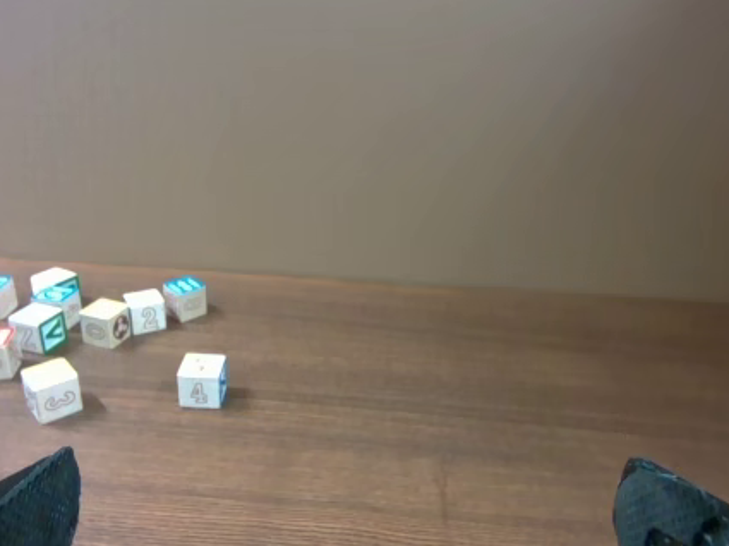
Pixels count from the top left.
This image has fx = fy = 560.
If this photo were mirrored left to right, would the pale block at pixel (50, 378) end up on the left half? no
Would a rightward sideways sweep of the gripper, in the camera's view, be the direction that could clip the plain block at pixel (144, 301)? no
